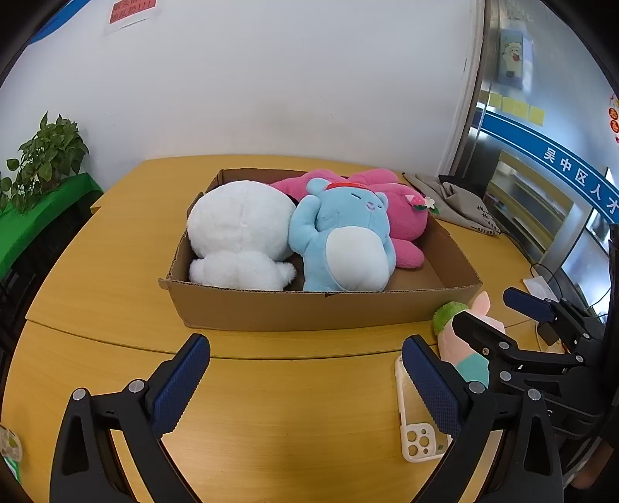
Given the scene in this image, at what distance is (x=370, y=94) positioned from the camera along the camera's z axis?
70.0 cm

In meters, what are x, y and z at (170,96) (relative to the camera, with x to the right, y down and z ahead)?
(-0.504, -0.633, 0.602)

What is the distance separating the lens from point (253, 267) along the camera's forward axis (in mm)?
279

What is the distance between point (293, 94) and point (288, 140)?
18.7cm

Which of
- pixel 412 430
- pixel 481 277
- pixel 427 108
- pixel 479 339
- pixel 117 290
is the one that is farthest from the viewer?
pixel 427 108

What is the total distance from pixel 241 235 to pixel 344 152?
0.766 meters

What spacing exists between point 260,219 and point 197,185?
430mm

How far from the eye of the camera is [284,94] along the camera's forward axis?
2.246ft

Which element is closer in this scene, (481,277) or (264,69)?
(481,277)

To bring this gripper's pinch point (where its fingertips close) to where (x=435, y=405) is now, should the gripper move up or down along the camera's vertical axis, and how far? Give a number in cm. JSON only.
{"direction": "down", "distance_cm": 2.0}

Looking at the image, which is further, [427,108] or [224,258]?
[427,108]

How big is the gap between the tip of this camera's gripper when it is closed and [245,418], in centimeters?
16.6

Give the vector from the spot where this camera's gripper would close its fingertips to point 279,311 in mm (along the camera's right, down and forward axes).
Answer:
(-29, 15, 132)

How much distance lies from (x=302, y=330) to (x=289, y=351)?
0.034 metres

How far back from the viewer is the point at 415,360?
9.5 centimetres

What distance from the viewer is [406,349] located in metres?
0.106

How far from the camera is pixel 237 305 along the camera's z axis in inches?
9.76

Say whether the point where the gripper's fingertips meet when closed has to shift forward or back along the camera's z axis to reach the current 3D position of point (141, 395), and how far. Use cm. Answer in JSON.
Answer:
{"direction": "back", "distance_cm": 7.1}

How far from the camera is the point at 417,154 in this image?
0.884m

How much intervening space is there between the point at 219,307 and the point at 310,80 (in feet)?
2.700

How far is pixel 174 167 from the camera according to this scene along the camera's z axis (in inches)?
27.29

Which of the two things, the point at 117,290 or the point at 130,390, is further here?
the point at 117,290

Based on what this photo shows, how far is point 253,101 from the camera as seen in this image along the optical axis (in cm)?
68.7

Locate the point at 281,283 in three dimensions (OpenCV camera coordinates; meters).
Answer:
(-0.032, 0.020, 0.302)

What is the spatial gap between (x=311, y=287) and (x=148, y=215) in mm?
436

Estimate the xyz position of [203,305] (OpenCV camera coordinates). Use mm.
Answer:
(-114, 43, 246)

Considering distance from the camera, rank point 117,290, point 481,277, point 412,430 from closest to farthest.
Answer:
point 412,430 < point 117,290 < point 481,277
